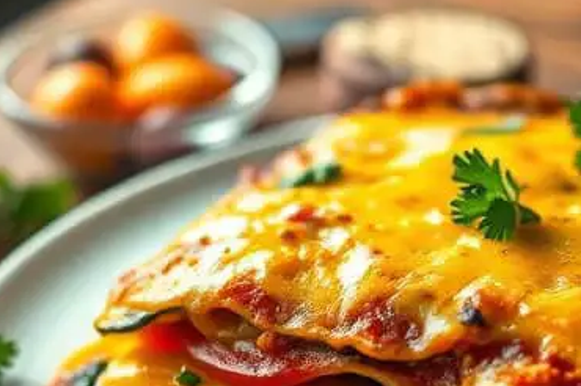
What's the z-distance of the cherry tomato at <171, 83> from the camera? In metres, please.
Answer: About 1.015 m.
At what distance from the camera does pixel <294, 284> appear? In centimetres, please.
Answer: 80.2 cm from the camera.
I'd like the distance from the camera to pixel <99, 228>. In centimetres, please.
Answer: Roughly 94.3 cm from the viewpoint.
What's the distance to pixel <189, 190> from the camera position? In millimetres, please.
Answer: The depth is 964 mm.
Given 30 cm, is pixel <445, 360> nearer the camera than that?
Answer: No.
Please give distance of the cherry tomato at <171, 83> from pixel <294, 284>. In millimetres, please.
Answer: 225 mm
